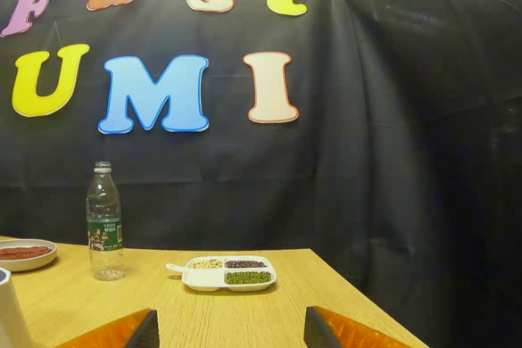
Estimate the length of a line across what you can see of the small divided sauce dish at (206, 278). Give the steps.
Actual size ~ 15.1 cm
Opposite edges: (180, 273), (276, 273)
Apparent size = 276 - 180 = 96 px
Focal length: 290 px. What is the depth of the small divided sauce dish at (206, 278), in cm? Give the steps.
Depth = focal length * actual size / apparent size = 290 * 15.1 / 96 = 45.6 cm
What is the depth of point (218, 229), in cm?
86.5
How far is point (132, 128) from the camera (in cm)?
83.9
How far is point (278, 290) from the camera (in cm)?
40.5
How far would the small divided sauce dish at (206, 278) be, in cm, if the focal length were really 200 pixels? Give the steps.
Depth = focal length * actual size / apparent size = 200 * 15.1 / 96 = 31.5 cm
